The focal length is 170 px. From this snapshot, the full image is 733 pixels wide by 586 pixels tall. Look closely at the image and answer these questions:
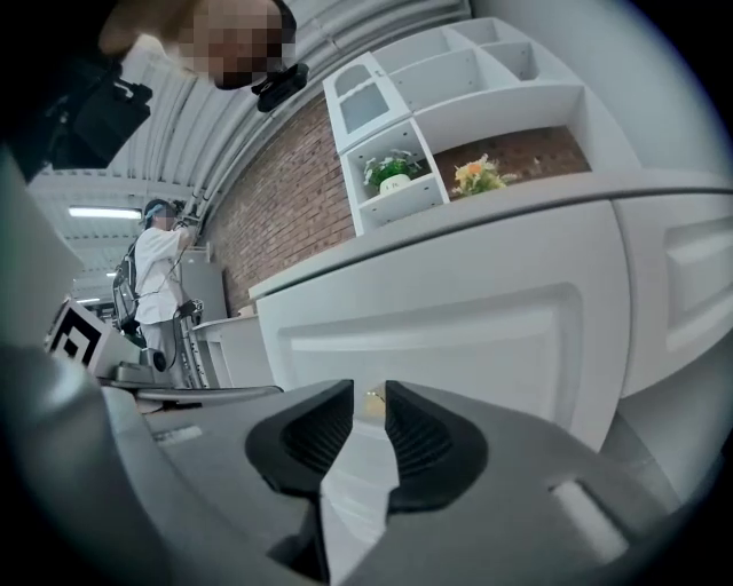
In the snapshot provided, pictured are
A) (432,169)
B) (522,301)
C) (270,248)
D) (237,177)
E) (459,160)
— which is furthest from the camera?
(237,177)

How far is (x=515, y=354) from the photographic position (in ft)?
0.285

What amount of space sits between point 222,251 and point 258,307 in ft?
7.976

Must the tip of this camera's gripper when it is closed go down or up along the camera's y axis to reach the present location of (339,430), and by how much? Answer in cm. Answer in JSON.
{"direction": "down", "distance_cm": 2.8}

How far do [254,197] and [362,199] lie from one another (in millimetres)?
1496

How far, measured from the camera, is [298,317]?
0.177m

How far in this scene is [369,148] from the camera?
516mm

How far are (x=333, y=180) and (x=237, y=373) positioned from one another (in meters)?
1.156

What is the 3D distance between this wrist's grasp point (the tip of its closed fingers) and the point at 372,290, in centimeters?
6.2

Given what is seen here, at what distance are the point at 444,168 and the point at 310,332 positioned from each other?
2.801ft

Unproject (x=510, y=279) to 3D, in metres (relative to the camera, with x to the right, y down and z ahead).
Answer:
(0.083, -0.008, 0.083)

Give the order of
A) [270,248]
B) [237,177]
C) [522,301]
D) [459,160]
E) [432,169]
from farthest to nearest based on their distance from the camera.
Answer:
1. [237,177]
2. [270,248]
3. [459,160]
4. [432,169]
5. [522,301]

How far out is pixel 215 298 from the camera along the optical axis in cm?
163.8

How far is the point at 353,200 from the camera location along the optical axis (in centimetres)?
53.2

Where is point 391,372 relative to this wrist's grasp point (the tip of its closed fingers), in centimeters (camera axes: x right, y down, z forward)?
(2.7, 1.2, 2.9)

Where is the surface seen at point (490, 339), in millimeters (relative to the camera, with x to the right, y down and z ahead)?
(79, 29, 95)

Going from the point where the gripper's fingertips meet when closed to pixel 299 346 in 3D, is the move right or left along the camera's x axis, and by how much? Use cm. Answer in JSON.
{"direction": "left", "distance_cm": 7.0}

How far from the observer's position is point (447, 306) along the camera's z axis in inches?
4.10

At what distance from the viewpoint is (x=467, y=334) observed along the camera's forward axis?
102 millimetres

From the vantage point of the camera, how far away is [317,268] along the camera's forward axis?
153 millimetres

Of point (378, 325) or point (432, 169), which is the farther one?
point (432, 169)

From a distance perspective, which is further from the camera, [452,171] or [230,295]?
[230,295]

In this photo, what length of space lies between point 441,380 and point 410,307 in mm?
61

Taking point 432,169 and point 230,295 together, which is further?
point 230,295

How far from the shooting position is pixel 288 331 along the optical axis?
0.192 metres

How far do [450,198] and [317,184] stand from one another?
2.714 ft

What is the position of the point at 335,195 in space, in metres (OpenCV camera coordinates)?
(-0.189, -0.595, 0.944)
